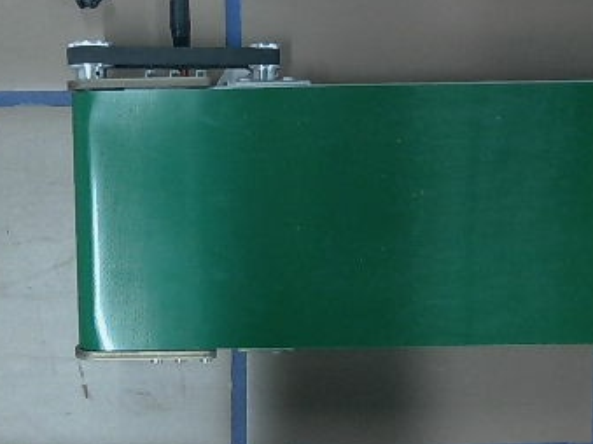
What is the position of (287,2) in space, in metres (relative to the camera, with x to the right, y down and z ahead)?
(-0.006, -0.140, 0.519)

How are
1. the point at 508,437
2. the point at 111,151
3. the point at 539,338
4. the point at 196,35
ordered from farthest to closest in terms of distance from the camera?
the point at 508,437, the point at 196,35, the point at 539,338, the point at 111,151

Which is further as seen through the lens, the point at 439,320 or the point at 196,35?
the point at 196,35

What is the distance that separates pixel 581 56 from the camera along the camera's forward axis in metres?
0.542

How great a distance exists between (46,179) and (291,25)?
0.187 metres

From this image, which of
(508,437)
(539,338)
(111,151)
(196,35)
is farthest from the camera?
(508,437)

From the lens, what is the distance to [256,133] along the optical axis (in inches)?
17.85

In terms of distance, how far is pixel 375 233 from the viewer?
46.5 cm

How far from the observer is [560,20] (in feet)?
1.766

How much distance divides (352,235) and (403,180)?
0.041 meters

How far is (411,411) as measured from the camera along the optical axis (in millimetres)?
550

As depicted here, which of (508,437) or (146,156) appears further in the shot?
(508,437)

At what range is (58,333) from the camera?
0.523 m

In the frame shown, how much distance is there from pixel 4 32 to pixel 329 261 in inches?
9.99

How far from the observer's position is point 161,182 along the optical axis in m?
0.450

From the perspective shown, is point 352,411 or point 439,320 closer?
point 439,320

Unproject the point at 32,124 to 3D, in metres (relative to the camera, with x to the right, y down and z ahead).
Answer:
(-0.170, -0.063, 0.510)

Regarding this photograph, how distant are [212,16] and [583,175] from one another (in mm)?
241

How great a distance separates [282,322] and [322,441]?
124 millimetres

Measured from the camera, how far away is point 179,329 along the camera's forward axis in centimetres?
45.7

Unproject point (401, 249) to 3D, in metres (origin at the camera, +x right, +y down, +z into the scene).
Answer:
(0.058, 0.015, 0.467)

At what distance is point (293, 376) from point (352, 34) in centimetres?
22.6

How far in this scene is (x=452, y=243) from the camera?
0.470 metres
